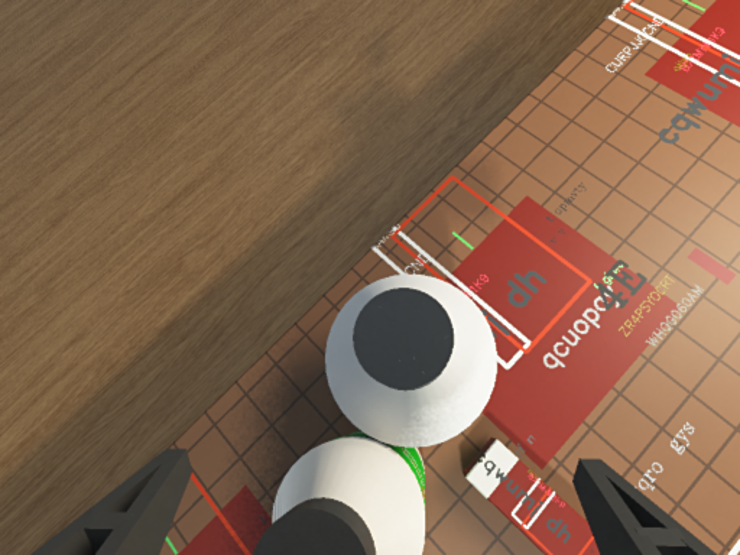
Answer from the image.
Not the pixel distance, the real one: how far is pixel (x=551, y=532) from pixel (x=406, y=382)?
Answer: Approximately 16.5 centimeters.
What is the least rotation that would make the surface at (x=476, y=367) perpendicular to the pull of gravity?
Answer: Approximately 55°.
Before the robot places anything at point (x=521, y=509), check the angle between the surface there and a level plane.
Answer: Approximately 0°.
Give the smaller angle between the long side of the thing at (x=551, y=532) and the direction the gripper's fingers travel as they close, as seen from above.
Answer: Approximately 42°.
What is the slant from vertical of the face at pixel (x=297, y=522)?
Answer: Approximately 90°.
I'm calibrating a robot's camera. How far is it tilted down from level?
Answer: Approximately 71°.
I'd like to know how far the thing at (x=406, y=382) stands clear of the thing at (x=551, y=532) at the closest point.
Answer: Approximately 2.4 centimeters.
